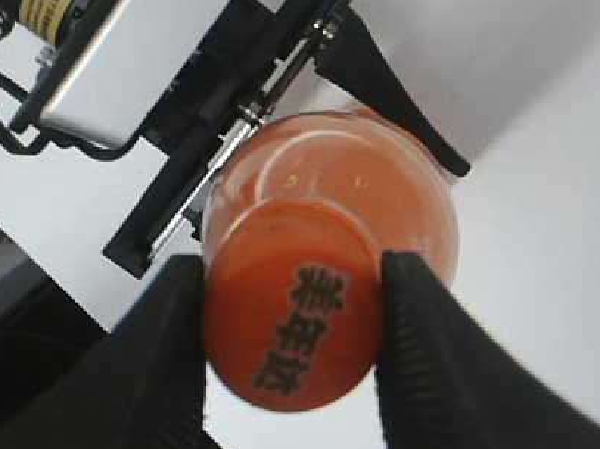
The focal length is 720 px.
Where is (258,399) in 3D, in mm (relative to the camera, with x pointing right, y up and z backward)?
(-6, -27, -113)

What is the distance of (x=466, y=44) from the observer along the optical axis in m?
0.324

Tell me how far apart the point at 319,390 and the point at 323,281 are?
0.018 metres

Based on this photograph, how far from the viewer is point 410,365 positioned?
9.5cm

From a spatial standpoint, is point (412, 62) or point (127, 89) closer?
point (127, 89)

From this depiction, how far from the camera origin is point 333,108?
13.33 inches

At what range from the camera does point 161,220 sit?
0.896 ft

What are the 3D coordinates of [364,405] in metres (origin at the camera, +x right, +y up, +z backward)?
(0.032, -0.088, -0.364)

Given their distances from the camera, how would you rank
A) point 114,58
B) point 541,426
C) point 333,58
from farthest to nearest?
point 333,58 → point 114,58 → point 541,426

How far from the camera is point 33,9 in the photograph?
0.241 metres

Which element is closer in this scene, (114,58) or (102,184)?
(114,58)

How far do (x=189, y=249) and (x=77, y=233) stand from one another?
6.0 centimetres

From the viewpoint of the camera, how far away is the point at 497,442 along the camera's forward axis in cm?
7.1

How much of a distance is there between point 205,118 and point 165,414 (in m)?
0.159

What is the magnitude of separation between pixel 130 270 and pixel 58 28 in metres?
0.093

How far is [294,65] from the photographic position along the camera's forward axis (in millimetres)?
256

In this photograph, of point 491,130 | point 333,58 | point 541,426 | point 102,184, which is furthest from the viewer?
point 102,184

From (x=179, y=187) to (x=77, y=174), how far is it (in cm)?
12.4

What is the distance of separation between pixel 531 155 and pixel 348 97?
8.7 centimetres

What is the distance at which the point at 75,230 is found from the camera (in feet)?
1.222

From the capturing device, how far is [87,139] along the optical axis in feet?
0.630

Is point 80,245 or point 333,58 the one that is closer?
point 333,58

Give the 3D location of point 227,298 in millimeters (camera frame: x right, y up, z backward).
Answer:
(-11, -11, -110)
